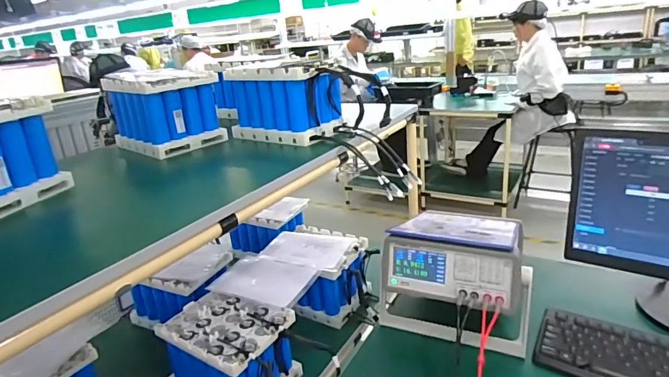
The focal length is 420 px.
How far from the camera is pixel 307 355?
3.159ft

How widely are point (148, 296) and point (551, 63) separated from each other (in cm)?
252.5

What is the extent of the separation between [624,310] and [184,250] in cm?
84.6

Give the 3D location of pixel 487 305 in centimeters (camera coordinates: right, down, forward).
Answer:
(24.7, 18.7, 69.6)

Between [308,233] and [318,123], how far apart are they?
0.374 meters

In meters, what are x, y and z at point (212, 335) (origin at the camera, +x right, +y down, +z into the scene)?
(-0.243, 0.289, 0.847)

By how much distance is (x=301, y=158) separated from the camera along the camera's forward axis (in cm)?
90.5

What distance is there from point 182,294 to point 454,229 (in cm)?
63.8

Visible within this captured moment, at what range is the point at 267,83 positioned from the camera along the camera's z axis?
90.7cm

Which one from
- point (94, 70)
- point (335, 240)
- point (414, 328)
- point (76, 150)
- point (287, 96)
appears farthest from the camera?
point (94, 70)

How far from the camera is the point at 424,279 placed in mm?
775

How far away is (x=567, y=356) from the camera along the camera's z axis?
2.379ft

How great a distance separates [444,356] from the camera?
2.355 feet

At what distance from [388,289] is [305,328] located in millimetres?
324

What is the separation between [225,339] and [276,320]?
104mm

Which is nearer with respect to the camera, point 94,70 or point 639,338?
point 639,338

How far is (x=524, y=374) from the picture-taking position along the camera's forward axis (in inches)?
28.81

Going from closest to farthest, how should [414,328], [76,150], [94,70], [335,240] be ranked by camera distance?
[414,328], [335,240], [76,150], [94,70]

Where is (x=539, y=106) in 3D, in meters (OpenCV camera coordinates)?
(1.296, -0.524, 2.650)

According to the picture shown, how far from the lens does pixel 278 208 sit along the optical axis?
1.354m

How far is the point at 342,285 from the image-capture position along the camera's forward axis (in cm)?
105.9

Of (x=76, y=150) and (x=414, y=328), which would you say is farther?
(x=76, y=150)

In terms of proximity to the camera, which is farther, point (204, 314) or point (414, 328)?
point (204, 314)
